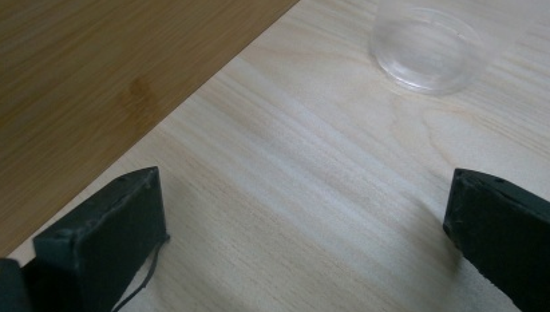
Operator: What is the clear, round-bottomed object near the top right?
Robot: A clear plastic cup
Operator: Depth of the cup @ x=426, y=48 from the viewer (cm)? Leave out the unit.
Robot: 10.6
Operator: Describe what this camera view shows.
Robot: Two dark gripper fingers reach in from the lower left and lower right over a pale wood-grain surface. A see-through container stands near the top right, partly cut off by the edge of the photo. A darker brown wooden surface fills the upper left corner.
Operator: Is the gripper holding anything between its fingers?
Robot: No, there is nothing between the gripper's fingers.
